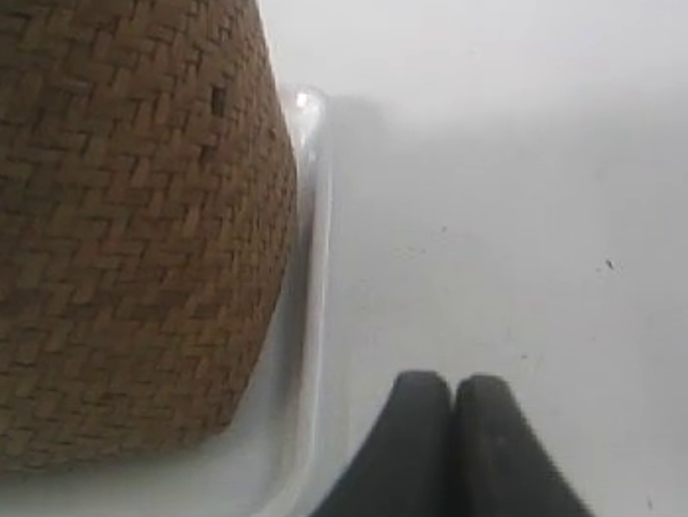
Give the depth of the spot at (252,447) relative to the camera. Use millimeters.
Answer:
~328 millimeters
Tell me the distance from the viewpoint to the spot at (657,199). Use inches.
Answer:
~14.9 inches
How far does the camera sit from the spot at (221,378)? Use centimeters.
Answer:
~31.5 centimeters
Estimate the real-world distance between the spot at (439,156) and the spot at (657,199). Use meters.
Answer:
~0.102 meters
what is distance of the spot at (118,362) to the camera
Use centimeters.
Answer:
~28.5 centimeters
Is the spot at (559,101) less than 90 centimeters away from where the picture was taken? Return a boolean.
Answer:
true
